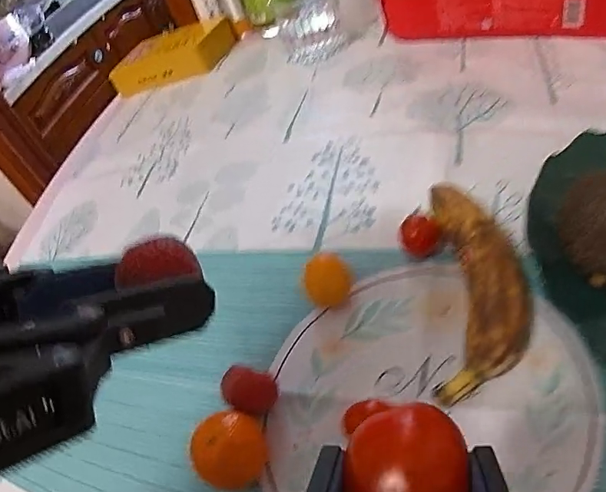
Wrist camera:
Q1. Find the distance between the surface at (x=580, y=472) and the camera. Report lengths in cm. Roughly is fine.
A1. 19

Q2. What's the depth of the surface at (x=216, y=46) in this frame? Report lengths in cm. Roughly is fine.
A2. 64

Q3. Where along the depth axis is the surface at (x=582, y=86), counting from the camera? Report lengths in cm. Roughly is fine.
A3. 38

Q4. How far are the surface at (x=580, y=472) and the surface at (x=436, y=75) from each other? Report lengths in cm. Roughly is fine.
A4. 40

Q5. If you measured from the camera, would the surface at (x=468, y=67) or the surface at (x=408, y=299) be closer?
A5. surface at (x=408, y=299)

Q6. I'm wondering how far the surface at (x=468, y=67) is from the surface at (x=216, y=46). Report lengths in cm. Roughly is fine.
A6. 37

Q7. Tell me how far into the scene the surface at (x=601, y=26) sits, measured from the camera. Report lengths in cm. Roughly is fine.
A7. 42

